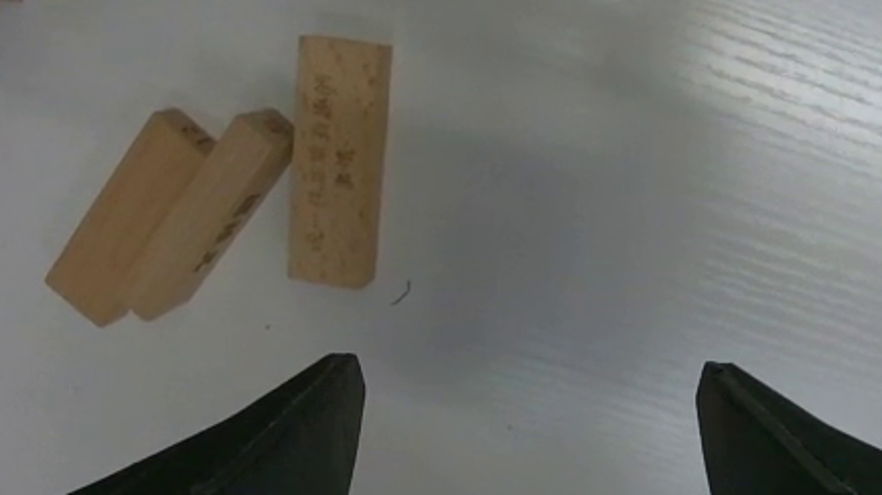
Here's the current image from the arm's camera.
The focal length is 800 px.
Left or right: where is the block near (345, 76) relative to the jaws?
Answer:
For alignment with the block near (345, 76), the direction of travel is left.
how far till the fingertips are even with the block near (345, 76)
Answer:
Measured along the approach axis, the fingertips are short of the block near (345, 76) by 11 cm.
